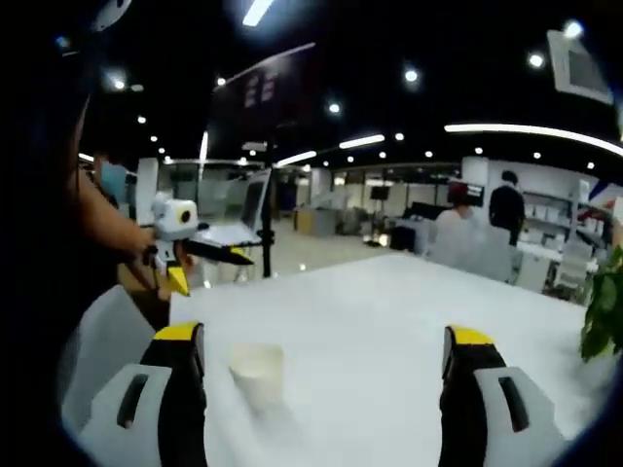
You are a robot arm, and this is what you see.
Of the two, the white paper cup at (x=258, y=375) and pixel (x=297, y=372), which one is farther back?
pixel (x=297, y=372)
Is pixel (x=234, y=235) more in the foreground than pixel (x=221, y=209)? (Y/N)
Y
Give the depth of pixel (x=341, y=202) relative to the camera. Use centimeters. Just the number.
610
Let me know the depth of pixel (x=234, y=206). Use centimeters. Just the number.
619
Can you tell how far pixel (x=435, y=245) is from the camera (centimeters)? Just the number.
107
